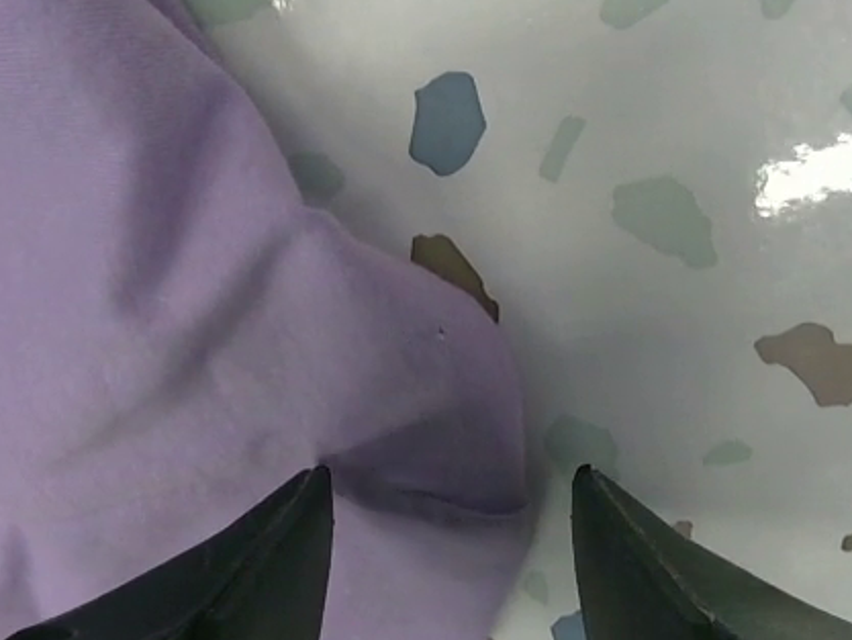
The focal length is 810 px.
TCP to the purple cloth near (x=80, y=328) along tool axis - 18 mm
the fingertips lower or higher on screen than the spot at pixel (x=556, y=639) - Higher
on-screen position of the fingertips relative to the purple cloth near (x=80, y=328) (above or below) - Below
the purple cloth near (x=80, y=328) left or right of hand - Left
